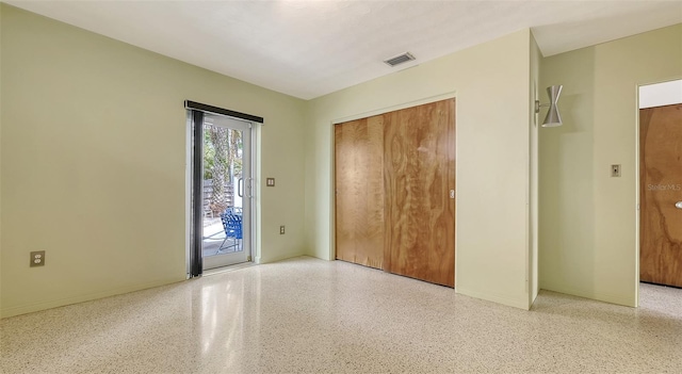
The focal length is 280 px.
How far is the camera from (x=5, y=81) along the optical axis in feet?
7.27

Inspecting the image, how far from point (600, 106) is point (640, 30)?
655mm

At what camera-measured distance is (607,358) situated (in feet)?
5.77

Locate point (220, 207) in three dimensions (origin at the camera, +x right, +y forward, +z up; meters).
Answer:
(-1.54, 3.61, -0.26)

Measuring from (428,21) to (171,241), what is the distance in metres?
3.33

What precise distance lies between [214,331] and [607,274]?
3483 mm

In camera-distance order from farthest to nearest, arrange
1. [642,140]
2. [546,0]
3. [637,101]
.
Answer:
1. [642,140]
2. [637,101]
3. [546,0]

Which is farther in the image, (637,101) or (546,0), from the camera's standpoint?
(637,101)

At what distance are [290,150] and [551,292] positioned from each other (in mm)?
3638

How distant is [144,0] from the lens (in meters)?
2.12

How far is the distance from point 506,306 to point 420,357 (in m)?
1.26

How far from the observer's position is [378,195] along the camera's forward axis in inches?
147

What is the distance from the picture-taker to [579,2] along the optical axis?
2115 mm

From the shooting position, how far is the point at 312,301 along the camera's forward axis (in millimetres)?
2648

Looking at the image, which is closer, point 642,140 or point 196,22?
point 196,22

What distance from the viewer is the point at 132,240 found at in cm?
283

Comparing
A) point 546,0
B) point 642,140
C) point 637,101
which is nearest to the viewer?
point 546,0

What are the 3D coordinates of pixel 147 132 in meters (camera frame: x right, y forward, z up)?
(-1.99, 2.92, 0.56)

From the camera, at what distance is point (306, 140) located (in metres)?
4.52

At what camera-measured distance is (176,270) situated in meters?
3.13

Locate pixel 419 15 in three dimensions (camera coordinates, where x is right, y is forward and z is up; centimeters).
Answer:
(63, 228, 138)

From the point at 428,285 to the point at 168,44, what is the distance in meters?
3.64
